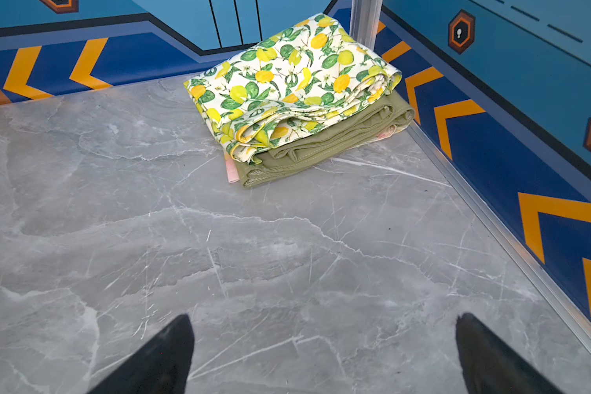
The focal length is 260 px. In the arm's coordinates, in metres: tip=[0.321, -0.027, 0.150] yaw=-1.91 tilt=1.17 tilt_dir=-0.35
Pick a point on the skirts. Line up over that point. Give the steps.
Skirts: pixel (302, 111)
Where the gripper would land: (316, 373)
Error right in the picture ≈ -0.018 m
Error up in the picture ≈ 0.219 m
Picture right, in the arm's axes = (cos(yaw), sin(yaw)) = (cos(-1.91), sin(-1.91)) = (-0.333, -0.943)
Picture up, in the arm's axes = (-sin(yaw), cos(yaw)) = (0.943, -0.333)
Move = error right · picture right + error up · picture up = -0.018 · (-0.333, -0.943) + 0.219 · (0.943, -0.333) = (0.213, -0.056) m
Target = tip + move = (0.321, -0.027) + (0.213, -0.056) = (0.534, -0.083) m
Distance to move = √(0.213² + (-0.056)²) = 0.220 m
Lined up before moving (within 0.02 m)? 0.220 ≥ 0.02, so no
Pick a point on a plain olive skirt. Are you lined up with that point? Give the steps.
Plain olive skirt: pixel (335, 139)
Where the gripper would land: (316, 373)
Error right in the picture ≈ 0.021 m
Error up in the picture ≈ 0.212 m
Picture right, in the arm's axes = (cos(yaw), sin(yaw)) = (cos(-1.91), sin(-1.91)) = (-0.333, -0.943)
Picture up, in the arm's axes = (-sin(yaw), cos(yaw)) = (0.943, -0.333)
Move = error right · picture right + error up · picture up = 0.021 · (-0.333, -0.943) + 0.212 · (0.943, -0.333) = (0.193, -0.090) m
Target = tip + move = (0.321, -0.027) + (0.193, -0.090) = (0.514, -0.117) m
Distance to move = √(0.193² + (-0.090)²) = 0.213 m
Lined up (within 0.02 m)? 0.213 ≥ 0.02, so no
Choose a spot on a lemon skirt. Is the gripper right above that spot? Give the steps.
Lemon skirt: pixel (294, 79)
Where the gripper would land: (316, 373)
Error right in the picture ≈ -0.031 m
Error up in the picture ≈ 0.290 m
Picture right, in the arm's axes = (cos(yaw), sin(yaw)) = (cos(-1.91), sin(-1.91)) = (-0.333, -0.943)
Picture up, in the arm's axes = (-sin(yaw), cos(yaw)) = (0.943, -0.333)
Move = error right · picture right + error up · picture up = -0.031 · (-0.333, -0.943) + 0.290 · (0.943, -0.333) = (0.284, -0.067) m
Target = tip + move = (0.321, -0.027) + (0.284, -0.067) = (0.605, -0.094) m
Distance to move = √(0.284² + (-0.067)²) = 0.292 m
Lined up (within 0.02 m)? 0.292 ≥ 0.02, so no
